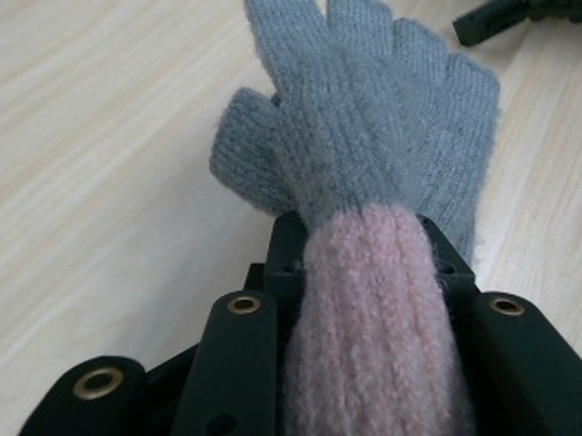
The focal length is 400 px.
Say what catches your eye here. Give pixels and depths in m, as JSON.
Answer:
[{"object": "pink cuff", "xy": [373, 307], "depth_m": 0.069}, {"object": "grey glove", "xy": [368, 117], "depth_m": 0.101}]

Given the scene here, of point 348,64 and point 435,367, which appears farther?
point 348,64

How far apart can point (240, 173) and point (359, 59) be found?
0.051m

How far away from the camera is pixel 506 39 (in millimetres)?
269

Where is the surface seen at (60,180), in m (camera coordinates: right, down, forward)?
(-0.107, -0.018, 0.192)

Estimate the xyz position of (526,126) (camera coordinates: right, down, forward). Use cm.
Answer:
(14.8, -5.8, 23.8)

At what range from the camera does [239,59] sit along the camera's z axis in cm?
23.5

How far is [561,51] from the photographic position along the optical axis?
270 mm

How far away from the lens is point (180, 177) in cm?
19.9

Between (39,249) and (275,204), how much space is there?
122 millimetres

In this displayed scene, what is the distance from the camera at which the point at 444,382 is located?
6.2 centimetres

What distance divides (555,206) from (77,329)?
25.0 cm

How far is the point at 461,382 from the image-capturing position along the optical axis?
0.064 meters

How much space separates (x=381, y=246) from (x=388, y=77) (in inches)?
2.50

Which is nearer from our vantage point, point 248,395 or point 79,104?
point 248,395

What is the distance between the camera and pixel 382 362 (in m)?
0.063

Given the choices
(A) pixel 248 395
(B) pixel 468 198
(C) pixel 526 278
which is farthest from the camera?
(C) pixel 526 278

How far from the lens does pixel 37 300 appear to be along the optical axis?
0.169 meters
